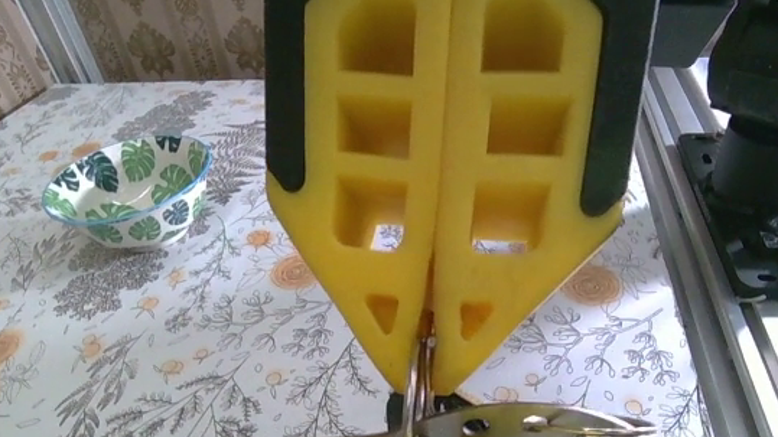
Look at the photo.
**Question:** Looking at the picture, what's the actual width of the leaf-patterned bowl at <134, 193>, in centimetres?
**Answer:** 12

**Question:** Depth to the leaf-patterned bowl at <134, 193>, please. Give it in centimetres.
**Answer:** 47

